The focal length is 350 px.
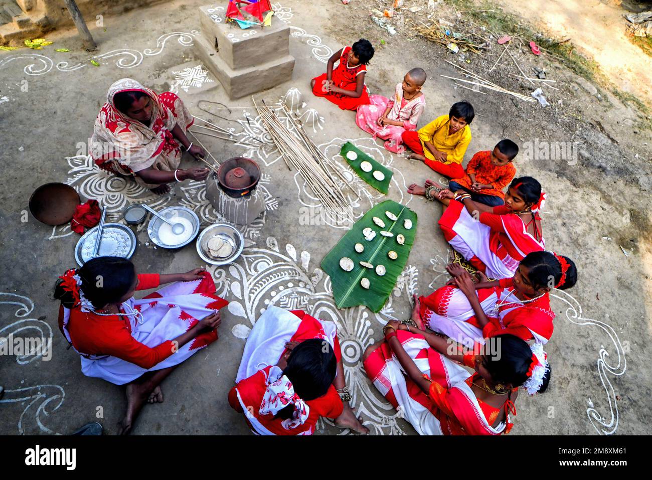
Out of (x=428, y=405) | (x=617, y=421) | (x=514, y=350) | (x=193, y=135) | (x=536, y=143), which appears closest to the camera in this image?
(x=514, y=350)

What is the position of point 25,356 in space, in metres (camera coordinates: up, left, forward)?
(-0.89, 2.28, 2.68)

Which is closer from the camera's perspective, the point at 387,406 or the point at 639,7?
the point at 387,406

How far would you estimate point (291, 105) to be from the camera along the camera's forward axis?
4480mm

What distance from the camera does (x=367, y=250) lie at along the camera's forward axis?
3.62 meters

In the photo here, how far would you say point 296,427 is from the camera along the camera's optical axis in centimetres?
216

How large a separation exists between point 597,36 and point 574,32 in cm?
49

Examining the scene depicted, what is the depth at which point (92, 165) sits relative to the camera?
3646 millimetres

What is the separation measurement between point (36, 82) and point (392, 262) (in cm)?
462

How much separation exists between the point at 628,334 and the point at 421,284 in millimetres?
2266

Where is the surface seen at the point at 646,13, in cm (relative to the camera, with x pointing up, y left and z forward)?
(482, -683, 749)

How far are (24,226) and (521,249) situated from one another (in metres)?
4.59

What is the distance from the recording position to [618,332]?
3666mm

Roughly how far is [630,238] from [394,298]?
3.33 metres

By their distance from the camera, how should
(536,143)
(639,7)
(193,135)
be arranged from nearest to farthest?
(193,135)
(536,143)
(639,7)

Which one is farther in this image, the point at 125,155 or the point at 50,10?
the point at 50,10

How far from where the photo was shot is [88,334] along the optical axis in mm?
2145

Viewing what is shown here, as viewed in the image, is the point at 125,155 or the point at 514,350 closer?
the point at 514,350

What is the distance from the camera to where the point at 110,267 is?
2.05 meters

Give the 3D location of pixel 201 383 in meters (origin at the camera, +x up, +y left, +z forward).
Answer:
(-1.13, 0.98, 2.77)

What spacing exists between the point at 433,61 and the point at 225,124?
3698 mm

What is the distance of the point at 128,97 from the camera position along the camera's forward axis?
2822 mm

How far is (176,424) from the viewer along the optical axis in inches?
102
